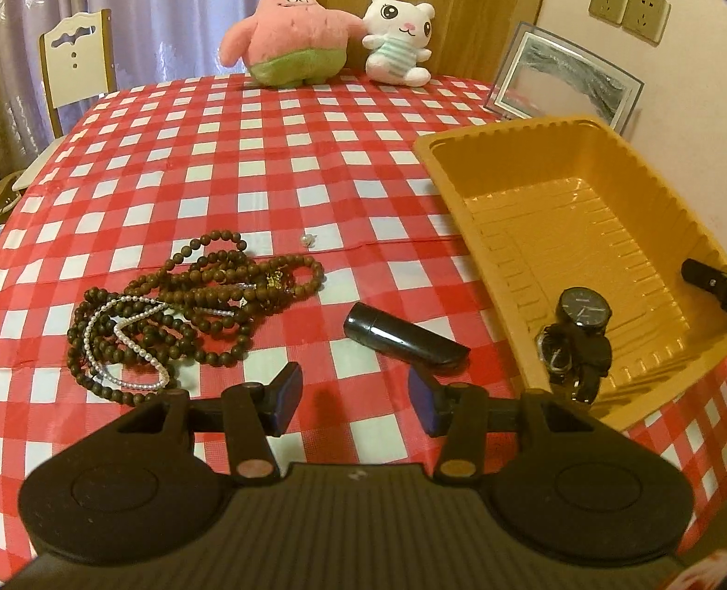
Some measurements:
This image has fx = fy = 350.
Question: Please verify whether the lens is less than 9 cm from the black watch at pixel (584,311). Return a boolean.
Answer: false

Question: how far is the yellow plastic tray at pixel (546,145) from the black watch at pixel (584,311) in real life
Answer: around 18.7 cm

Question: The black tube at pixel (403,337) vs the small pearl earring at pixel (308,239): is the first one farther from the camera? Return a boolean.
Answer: false

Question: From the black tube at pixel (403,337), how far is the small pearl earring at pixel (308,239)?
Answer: around 11.1 cm

